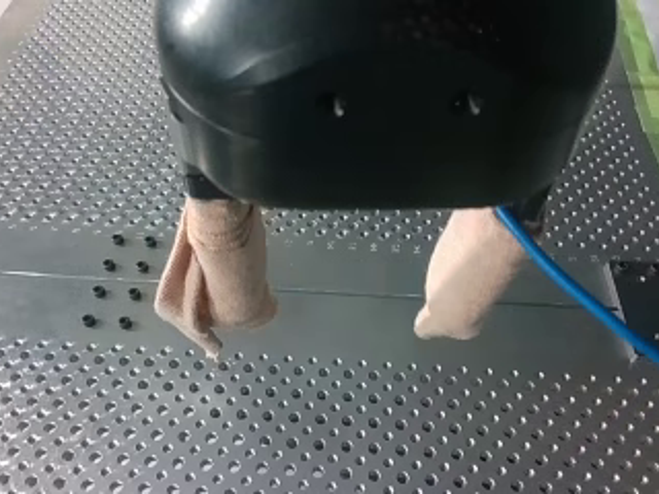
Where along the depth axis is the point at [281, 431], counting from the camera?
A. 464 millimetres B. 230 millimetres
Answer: A. 464 millimetres
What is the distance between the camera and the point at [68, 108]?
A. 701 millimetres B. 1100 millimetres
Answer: A. 701 millimetres
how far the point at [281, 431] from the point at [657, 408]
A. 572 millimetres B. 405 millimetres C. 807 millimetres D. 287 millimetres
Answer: D. 287 millimetres
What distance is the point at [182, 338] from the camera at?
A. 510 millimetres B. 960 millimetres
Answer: A. 510 millimetres
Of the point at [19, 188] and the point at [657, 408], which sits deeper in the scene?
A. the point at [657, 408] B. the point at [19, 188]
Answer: B. the point at [19, 188]
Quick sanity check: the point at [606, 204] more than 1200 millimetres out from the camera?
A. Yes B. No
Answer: B. No
